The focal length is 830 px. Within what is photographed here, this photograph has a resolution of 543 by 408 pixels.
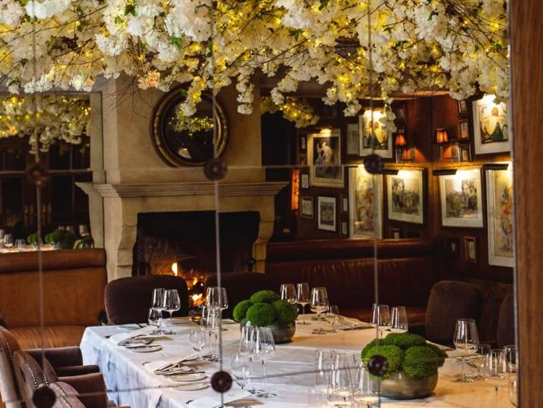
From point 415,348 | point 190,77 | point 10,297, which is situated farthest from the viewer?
point 10,297

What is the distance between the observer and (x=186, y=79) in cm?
455

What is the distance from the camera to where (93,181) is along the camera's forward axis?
6968mm

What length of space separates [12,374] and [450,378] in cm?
169

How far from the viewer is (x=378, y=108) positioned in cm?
781

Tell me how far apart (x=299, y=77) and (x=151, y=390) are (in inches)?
78.3

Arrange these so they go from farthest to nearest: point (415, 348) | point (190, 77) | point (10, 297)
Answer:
point (10, 297)
point (190, 77)
point (415, 348)

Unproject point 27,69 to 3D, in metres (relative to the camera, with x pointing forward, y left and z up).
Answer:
(3.31, 0.98, 0.54)

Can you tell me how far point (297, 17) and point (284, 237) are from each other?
4837mm

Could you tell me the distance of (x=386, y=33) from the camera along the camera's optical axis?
3.25m

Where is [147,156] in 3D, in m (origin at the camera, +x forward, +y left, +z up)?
(6.72, 1.01, 0.39)

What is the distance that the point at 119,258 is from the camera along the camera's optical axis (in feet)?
22.1

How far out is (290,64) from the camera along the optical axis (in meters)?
4.38

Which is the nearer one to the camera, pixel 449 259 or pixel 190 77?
pixel 190 77

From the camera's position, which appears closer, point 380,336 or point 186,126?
point 380,336

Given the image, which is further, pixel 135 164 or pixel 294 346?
pixel 135 164

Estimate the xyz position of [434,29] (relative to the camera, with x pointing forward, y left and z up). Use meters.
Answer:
(2.96, -0.58, 0.62)

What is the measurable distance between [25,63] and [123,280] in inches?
80.6

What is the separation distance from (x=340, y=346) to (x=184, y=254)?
11.0ft

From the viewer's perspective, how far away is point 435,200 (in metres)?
7.49

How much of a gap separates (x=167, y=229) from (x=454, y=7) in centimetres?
430

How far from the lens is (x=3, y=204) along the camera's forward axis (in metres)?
6.12

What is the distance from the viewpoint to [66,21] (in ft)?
9.91
